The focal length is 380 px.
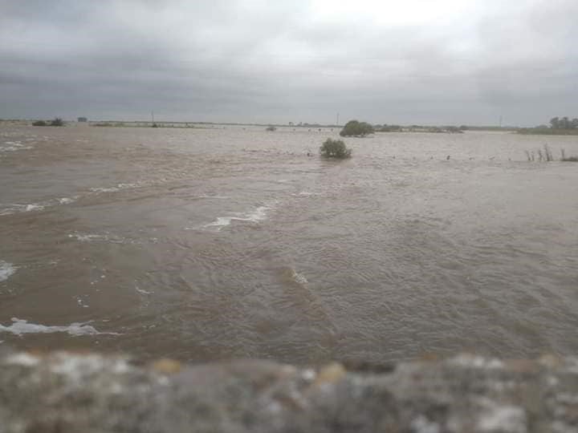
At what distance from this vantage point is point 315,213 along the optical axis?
1366 cm

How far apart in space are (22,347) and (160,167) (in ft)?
70.3

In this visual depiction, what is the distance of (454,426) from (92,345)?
5.33 m

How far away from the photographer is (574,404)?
3.82 ft

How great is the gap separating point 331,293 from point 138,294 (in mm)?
3459

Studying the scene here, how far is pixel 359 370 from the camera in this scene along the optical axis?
48.5 inches

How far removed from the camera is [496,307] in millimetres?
6535

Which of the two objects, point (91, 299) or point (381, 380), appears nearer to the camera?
point (381, 380)

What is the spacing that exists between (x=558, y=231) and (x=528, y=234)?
123cm

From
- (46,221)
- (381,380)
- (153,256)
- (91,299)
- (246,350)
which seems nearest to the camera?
(381,380)

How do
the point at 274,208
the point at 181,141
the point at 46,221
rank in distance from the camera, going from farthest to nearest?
the point at 181,141 → the point at 274,208 → the point at 46,221

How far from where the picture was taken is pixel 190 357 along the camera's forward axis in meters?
5.01

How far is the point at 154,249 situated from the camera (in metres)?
8.98

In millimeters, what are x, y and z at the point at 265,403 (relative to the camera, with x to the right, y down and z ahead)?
(-69, 544, 1102)

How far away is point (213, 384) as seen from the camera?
3.74 ft

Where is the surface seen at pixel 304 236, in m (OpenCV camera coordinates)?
(0.44, 0.56, 10.75)

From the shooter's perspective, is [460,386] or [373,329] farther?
[373,329]

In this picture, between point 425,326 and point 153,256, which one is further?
point 153,256

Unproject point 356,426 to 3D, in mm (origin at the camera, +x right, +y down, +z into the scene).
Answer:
(186, 578, 1042)

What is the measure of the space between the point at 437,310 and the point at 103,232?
329 inches

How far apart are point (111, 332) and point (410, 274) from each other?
18.6 ft

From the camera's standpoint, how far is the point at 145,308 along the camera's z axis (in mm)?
6234

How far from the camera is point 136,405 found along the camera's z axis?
42.7 inches
